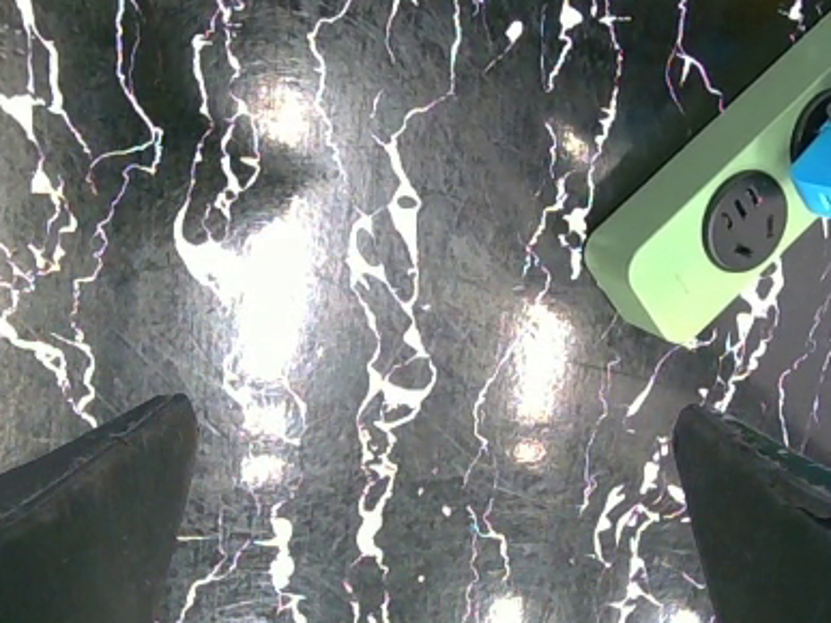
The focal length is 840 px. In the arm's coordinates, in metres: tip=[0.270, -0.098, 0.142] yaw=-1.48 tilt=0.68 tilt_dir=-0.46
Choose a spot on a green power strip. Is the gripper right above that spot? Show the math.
Green power strip: at (647, 258)
Going straight down, the gripper lands at: (276, 260)
Gap right in the picture ≈ 0.119 m
Gap up in the picture ≈ -0.002 m
Picture right, in the arm's axes = (cos(yaw), sin(yaw)) = (cos(-1.48), sin(-1.48)) = (0.091, -0.996)
Picture up, in the arm's axes = (-sin(yaw), cos(yaw)) = (0.996, 0.091)
Move = gap right × picture right + gap up × picture up = 0.119 × (0.091, -0.996) + (-0.002) × (0.996, 0.091) = (0.009, -0.119) m
New position = tip + move = (0.270, -0.098) + (0.009, -0.119) = (0.279, -0.217) m
Distance to move = √(0.009² + (-0.119)²) = 0.119 m
Lined up (within 0.02 m)? 0.119 ≥ 0.02, so no
